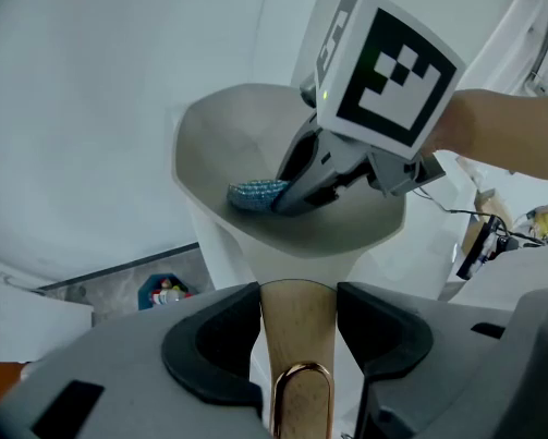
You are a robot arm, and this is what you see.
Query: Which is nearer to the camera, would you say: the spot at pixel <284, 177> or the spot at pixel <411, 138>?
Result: It looks like the spot at pixel <411, 138> is nearer.
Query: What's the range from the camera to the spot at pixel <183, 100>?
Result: Somewhere near 25.6 centimetres.
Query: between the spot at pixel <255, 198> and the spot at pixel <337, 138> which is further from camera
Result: I'd go with the spot at pixel <255, 198>.
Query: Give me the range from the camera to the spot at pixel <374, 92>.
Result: Somewhere near 5.1 centimetres.
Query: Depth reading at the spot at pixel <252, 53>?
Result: Roughly 21.8 centimetres from the viewpoint.
